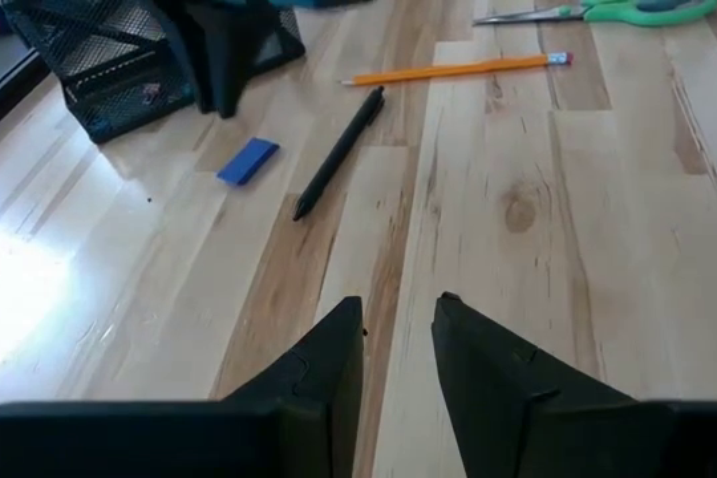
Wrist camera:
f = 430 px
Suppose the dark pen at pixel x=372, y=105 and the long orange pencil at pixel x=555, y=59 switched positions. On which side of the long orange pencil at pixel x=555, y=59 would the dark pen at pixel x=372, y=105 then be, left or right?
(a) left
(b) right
(b) right
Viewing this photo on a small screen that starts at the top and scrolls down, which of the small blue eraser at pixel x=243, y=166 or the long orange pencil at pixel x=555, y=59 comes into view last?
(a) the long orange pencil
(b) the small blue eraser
(b) the small blue eraser
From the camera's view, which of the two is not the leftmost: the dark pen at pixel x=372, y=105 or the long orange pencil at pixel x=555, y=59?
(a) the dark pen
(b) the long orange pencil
(b) the long orange pencil
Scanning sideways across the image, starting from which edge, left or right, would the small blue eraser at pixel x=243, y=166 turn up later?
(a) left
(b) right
(b) right
